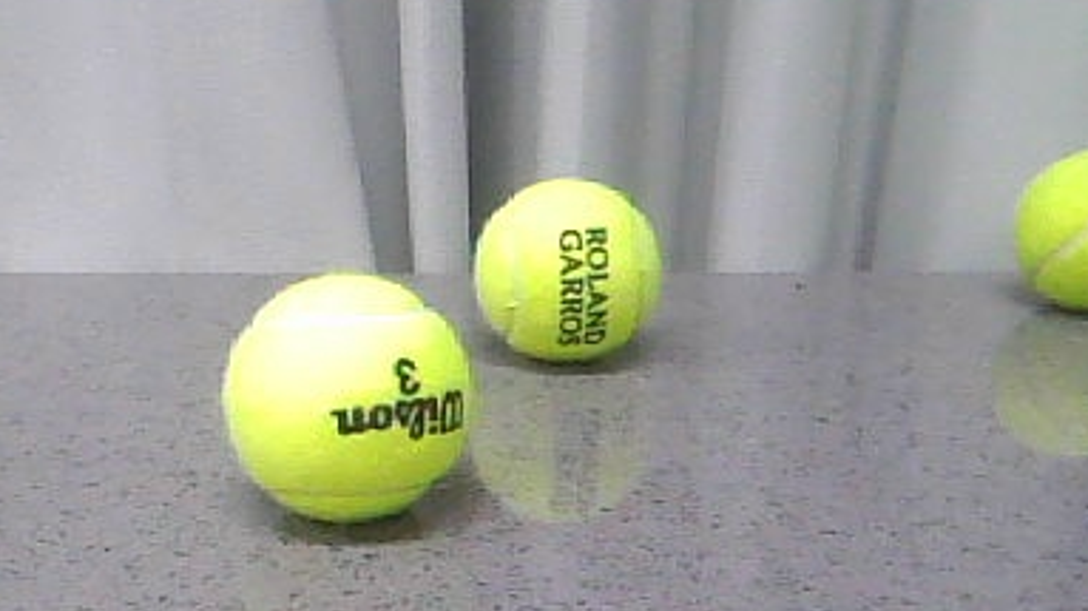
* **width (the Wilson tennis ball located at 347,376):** 6.5 cm
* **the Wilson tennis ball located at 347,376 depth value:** 35.5 cm
